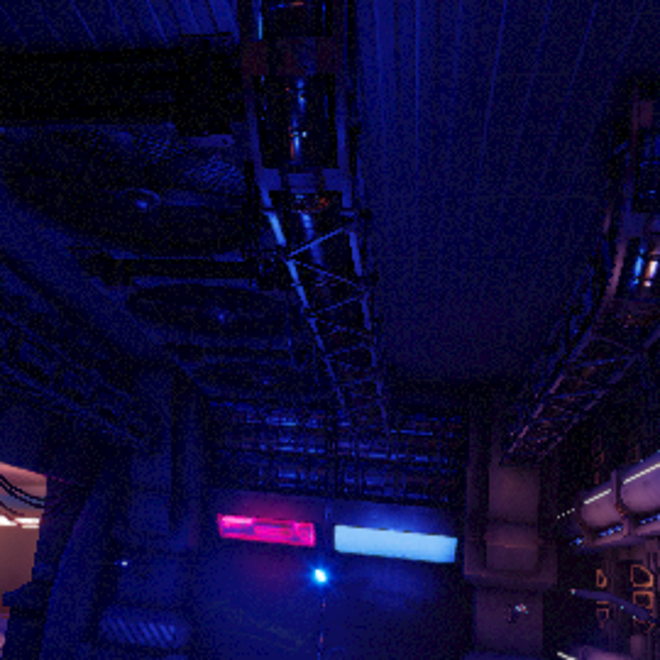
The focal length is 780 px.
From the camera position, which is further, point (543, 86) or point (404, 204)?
point (404, 204)

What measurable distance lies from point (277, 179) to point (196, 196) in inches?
170

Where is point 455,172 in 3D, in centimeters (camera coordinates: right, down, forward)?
(209, -274, 1386)

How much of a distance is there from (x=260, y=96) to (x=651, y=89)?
5368 millimetres

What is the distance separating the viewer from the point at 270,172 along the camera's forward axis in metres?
8.97

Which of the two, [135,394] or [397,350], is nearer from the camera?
[397,350]

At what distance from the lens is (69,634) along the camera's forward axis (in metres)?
27.3

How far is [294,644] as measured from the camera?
3027 centimetres

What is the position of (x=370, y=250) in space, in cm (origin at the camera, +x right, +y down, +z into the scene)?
(60, -135, 1338)

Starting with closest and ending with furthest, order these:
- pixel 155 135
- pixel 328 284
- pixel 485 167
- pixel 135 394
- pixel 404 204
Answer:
1. pixel 155 135
2. pixel 328 284
3. pixel 485 167
4. pixel 404 204
5. pixel 135 394

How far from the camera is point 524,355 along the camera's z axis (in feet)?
78.7

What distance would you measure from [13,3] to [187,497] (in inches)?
861

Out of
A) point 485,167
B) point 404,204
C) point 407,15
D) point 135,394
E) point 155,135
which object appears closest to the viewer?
point 407,15

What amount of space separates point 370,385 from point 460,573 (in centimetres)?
1383

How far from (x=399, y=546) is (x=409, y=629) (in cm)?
301

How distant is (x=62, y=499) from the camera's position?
31.7 metres

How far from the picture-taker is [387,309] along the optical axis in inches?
822

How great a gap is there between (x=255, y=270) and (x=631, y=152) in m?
7.76

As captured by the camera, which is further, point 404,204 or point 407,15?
point 404,204

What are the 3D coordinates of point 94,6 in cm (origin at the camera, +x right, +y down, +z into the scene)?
(-319, -434, 1008)

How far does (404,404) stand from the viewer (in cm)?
2885

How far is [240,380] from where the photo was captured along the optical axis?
26613mm

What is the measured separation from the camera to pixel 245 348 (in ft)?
72.8
